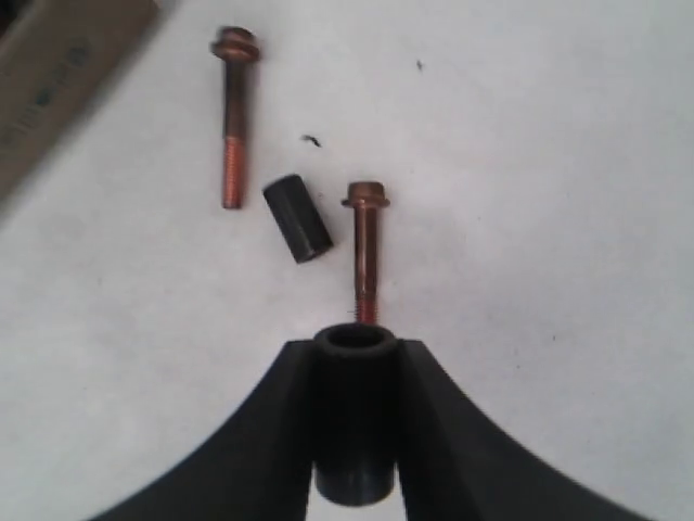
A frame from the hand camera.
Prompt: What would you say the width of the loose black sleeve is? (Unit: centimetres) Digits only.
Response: 1.7

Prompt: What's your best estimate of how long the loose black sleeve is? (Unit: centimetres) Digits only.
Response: 3.4

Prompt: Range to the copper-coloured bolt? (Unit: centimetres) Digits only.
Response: 21.0

